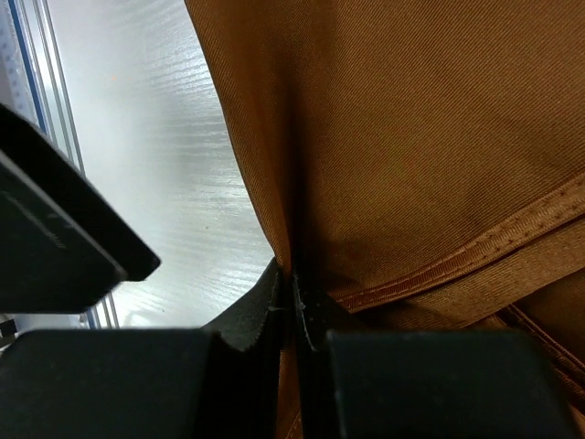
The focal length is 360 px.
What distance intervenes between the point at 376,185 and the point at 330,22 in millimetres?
53

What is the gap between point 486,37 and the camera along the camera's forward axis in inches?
3.43

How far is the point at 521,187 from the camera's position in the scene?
0.09 meters

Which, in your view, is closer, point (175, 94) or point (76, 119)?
point (175, 94)

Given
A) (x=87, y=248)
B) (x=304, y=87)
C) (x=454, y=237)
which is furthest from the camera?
(x=304, y=87)

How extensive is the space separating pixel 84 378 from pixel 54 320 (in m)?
0.50

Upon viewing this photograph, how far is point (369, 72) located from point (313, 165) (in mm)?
36

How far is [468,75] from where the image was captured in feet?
0.30

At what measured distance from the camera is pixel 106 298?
32.6 cm

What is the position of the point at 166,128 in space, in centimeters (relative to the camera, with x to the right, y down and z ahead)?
(-6.8, -5.0, 19.5)

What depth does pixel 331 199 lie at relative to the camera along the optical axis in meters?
0.13

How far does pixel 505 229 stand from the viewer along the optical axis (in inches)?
3.63

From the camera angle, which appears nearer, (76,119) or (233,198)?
(233,198)

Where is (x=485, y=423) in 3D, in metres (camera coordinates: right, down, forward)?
(0.016, 0.016, 0.028)

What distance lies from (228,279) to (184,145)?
2.92 inches

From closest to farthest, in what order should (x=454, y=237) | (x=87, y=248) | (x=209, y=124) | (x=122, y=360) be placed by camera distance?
(x=122, y=360) → (x=87, y=248) → (x=454, y=237) → (x=209, y=124)

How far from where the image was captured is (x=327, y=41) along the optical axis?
4.49 inches

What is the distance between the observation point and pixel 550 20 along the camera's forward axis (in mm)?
79

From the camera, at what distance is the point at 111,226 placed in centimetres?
14.8

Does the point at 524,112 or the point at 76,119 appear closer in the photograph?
the point at 524,112

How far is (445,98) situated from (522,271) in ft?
0.16

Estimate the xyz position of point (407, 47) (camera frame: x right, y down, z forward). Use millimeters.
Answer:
(33, -49, 100)

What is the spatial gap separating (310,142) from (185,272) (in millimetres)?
130
